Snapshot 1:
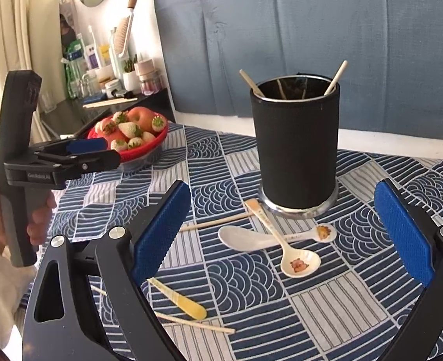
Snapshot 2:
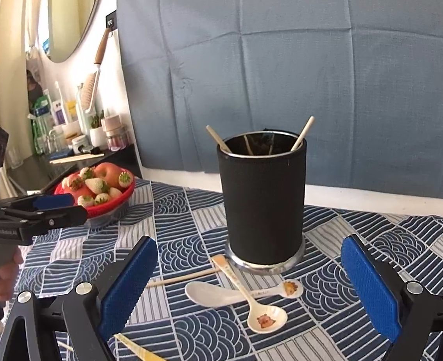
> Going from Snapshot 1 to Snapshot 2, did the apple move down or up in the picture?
down
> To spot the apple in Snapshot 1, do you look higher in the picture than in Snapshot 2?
yes
